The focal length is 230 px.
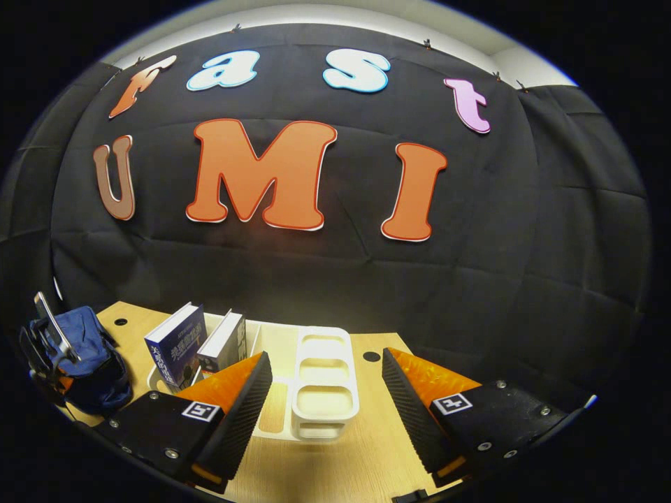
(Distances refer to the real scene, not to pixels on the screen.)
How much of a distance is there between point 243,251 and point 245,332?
0.806 feet

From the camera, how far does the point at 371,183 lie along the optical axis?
51.6cm

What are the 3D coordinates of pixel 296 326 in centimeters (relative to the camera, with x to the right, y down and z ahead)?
(-7.7, 17.0, 42.1)

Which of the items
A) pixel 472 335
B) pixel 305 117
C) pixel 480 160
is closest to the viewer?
pixel 305 117

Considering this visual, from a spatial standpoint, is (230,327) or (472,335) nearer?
(230,327)

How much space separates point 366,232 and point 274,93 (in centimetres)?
47.9

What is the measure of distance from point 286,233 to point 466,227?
51.6 centimetres

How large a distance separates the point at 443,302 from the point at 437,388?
66.8 centimetres

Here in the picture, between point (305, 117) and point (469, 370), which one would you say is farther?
point (469, 370)

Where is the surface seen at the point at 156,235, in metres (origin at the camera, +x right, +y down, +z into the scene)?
(-0.505, -0.055, 0.488)

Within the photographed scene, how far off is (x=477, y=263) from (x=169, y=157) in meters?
0.969

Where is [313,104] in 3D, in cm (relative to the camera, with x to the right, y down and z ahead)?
(-4.4, -41.0, 43.9)

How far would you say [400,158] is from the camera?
50.0 centimetres

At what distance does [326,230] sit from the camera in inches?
21.50

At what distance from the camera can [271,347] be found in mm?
417

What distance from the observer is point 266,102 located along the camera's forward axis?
0.421 metres

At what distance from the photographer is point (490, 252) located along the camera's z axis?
24.51 inches

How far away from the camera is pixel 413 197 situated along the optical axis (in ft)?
1.760

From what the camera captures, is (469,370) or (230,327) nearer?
(230,327)

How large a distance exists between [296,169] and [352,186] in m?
0.139

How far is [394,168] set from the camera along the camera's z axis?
0.510 meters

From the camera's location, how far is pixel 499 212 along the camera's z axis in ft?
1.921

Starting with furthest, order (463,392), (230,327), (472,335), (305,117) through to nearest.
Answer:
(472,335) → (305,117) → (230,327) → (463,392)
